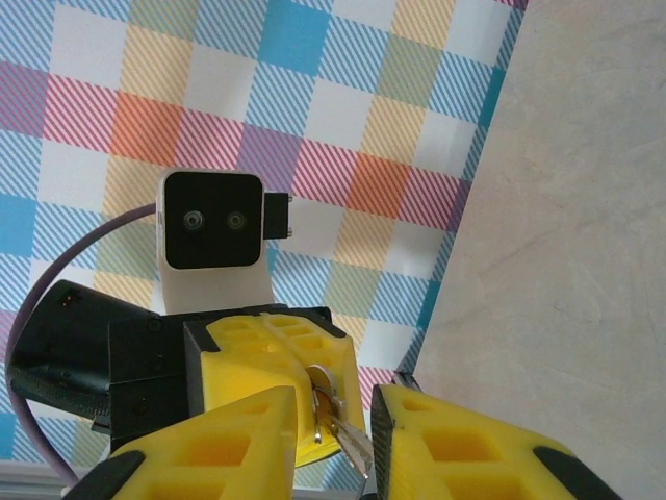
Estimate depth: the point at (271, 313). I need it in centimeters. 17
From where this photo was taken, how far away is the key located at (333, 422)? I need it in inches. 4
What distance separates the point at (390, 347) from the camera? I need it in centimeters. 72
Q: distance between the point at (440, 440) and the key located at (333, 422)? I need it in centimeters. 4
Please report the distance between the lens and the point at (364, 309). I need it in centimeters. 69
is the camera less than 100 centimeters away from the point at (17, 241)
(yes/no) Yes
